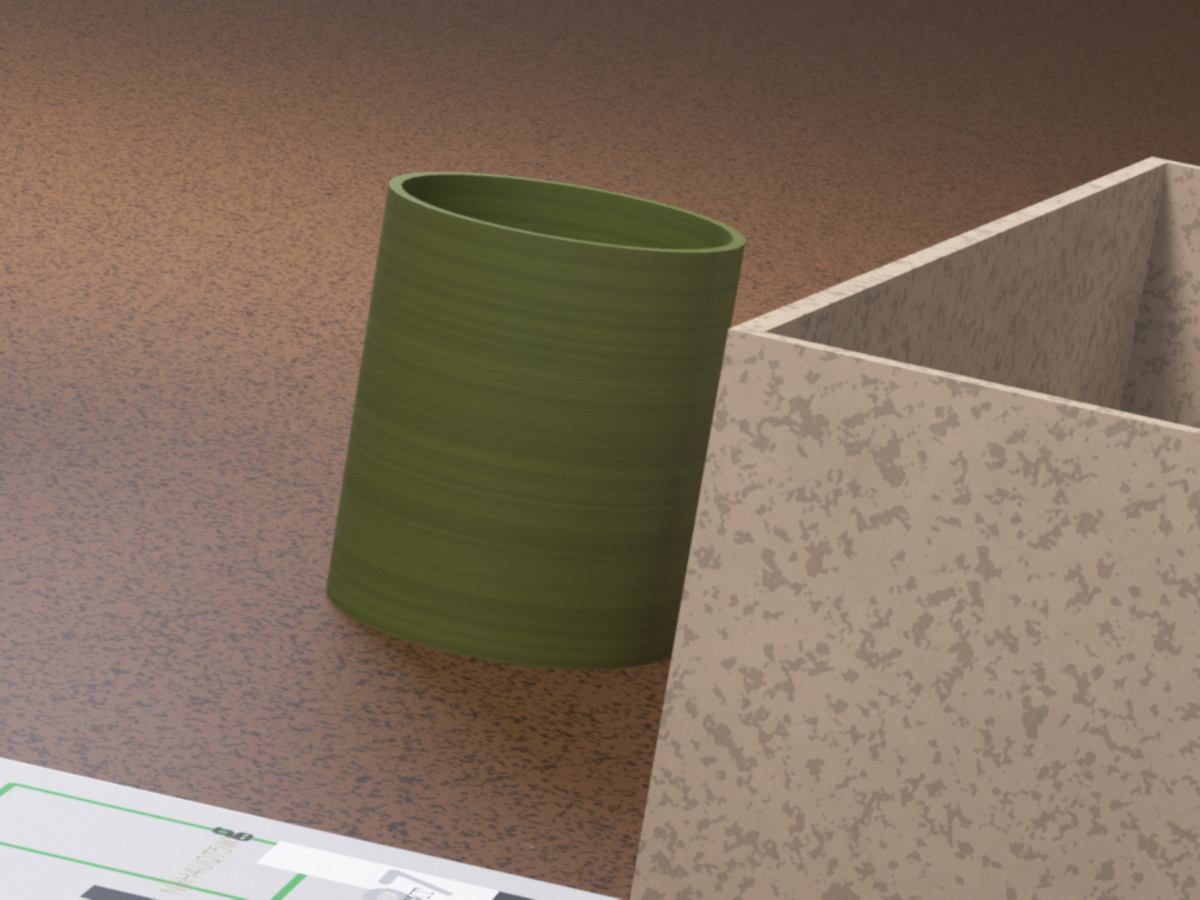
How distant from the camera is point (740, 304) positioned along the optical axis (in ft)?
4.944

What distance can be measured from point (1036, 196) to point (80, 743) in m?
1.101

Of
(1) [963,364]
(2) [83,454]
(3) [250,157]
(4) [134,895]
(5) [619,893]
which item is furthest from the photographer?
(3) [250,157]

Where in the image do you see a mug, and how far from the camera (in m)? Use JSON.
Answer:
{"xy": [532, 419], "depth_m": 0.970}

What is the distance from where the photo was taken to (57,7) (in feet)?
6.551

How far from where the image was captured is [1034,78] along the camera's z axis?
239.0 centimetres

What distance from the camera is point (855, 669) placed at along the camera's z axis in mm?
774

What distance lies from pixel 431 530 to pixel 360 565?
2.5 cm

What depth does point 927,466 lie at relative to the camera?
2.505ft

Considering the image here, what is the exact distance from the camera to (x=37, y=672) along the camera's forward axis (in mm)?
912

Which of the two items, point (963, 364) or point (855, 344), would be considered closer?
point (855, 344)

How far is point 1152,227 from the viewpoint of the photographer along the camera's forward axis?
1.121 metres

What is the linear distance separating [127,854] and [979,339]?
1.224 feet

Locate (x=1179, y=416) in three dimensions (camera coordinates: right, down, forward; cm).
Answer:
(15.4, -0.9, 112.9)

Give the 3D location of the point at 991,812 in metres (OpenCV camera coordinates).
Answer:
(0.071, 0.066, 0.769)

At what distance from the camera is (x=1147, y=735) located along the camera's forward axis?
75.7 centimetres

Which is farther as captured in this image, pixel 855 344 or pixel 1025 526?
pixel 855 344

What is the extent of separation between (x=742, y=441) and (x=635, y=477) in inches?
8.18
